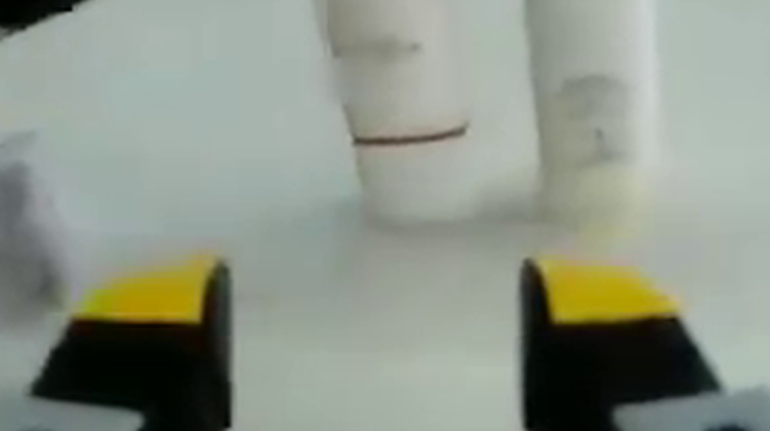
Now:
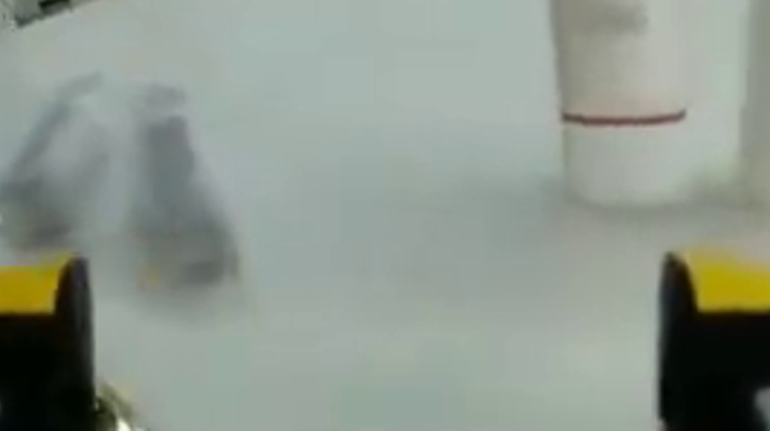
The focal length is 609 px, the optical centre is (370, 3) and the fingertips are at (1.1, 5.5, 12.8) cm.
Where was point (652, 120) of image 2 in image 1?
[433, 138]
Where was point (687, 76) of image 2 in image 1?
[465, 94]
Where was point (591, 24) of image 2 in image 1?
[362, 53]
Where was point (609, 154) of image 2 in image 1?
[399, 173]
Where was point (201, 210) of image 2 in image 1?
[38, 250]
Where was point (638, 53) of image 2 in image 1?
[411, 76]
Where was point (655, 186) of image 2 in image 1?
[448, 202]
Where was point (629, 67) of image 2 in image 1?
[403, 91]
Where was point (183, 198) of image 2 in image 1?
[21, 240]
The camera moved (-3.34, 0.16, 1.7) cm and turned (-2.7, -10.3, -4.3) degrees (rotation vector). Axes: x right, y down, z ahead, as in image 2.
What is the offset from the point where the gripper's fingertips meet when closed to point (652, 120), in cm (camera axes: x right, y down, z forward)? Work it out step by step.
In image 1: (433, 138)
Lens distortion: too large to triangulate
Depth ≈ 16.9 cm
Right of the camera ≈ 8.6 cm
Down from the camera ≈ 3.6 cm
Offset = (right, down, depth) - fingertips = (8.6, 3.6, 16.9) - (1.1, 5.5, 12.8) = (7.5, -1.9, 4.1) cm
If I closed now, would that point be between the fingertips? no
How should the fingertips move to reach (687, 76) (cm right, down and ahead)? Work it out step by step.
In image 1: (465, 94)
Lens distortion: too large to triangulate
Depth ≈ 16.8 cm
Right of the camera ≈ 9.7 cm
Down from the camera ≈ 2.3 cm
Offset = (right, down, depth) - fingertips = (9.7, 2.3, 16.8) - (1.1, 5.5, 12.8) = (8.6, -3.2, 4.0) cm
If I closed now, would that point be between the fingertips? no
